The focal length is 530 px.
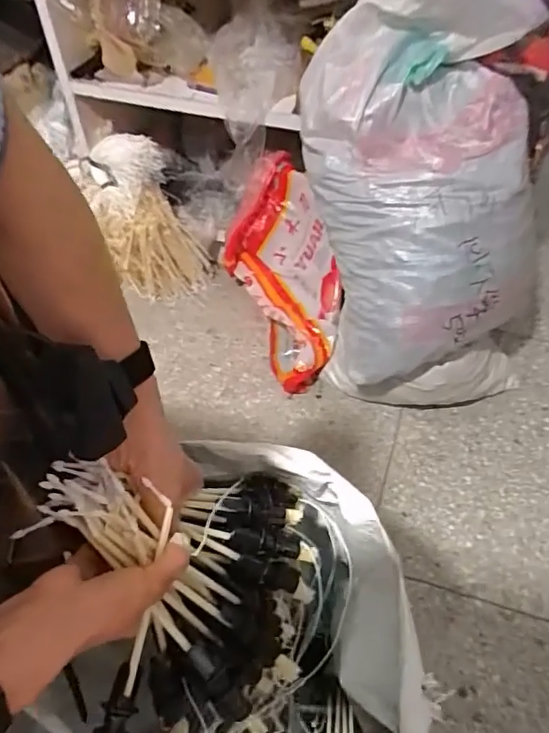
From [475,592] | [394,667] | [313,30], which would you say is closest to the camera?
[394,667]

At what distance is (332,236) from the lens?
3.428ft

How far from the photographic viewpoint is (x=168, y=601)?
38.9cm

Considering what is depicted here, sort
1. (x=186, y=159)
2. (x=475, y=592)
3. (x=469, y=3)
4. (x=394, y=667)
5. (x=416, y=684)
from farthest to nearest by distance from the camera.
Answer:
(x=186, y=159), (x=475, y=592), (x=469, y=3), (x=394, y=667), (x=416, y=684)

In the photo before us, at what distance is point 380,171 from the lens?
0.941 metres

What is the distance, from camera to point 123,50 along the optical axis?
1.240 metres

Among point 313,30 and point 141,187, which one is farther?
point 141,187

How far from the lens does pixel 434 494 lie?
3.482ft

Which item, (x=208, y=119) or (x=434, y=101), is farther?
(x=208, y=119)

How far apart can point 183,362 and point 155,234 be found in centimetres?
33.5

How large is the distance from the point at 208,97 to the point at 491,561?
1.187 m

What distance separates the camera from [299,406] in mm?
1231

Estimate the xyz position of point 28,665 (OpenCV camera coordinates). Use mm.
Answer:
(-137, 167, 286)

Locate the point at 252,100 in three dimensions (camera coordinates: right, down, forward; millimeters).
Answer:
(-50, -624, 1306)

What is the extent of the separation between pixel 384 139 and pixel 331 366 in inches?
18.74

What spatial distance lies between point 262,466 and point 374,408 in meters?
0.760

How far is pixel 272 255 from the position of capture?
138.5 centimetres

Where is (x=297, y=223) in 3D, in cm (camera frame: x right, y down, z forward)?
(5.8, -35.0, 133.3)

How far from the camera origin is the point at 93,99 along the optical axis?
1.371 m

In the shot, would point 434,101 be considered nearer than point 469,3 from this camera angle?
No

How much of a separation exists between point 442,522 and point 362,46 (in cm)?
87.9

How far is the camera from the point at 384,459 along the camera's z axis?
1.118m

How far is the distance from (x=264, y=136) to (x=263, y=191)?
13.1 cm
